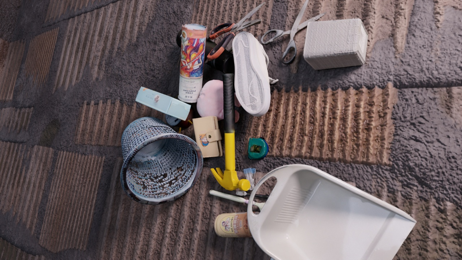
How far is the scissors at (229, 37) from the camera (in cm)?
88.5
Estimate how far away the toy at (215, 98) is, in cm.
93.0
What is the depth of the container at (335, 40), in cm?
73.6
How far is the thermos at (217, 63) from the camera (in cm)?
100.4
